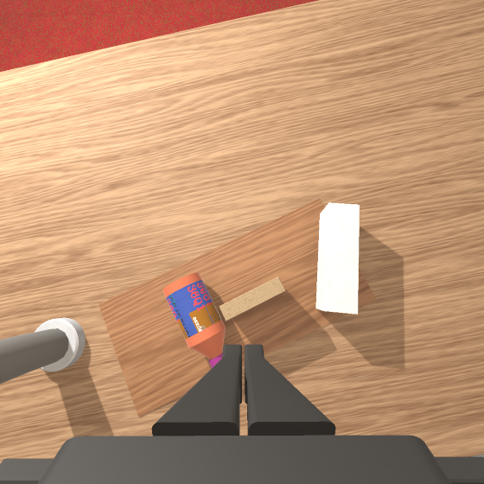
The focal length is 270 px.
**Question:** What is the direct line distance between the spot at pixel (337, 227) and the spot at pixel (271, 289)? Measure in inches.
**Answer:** ~5.8 in.

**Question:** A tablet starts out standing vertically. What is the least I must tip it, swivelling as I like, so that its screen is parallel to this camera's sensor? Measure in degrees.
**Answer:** ~79 degrees.

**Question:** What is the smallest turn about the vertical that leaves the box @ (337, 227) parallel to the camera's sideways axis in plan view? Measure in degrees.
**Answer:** ~85 degrees.

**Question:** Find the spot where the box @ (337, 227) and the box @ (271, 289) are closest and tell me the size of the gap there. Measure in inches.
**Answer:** ~2.4 in.

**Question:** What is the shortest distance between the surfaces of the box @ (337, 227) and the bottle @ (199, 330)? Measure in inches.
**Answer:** ~6.3 in.

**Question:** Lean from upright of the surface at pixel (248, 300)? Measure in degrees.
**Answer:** ~90 degrees.

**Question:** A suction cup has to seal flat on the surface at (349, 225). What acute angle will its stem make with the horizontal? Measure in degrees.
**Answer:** ~90 degrees.

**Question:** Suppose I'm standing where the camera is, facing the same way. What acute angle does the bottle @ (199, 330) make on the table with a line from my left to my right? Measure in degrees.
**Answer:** ~62 degrees.

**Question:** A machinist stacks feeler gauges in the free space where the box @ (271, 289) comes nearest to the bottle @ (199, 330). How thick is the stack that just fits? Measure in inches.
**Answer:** ~0.4 in.

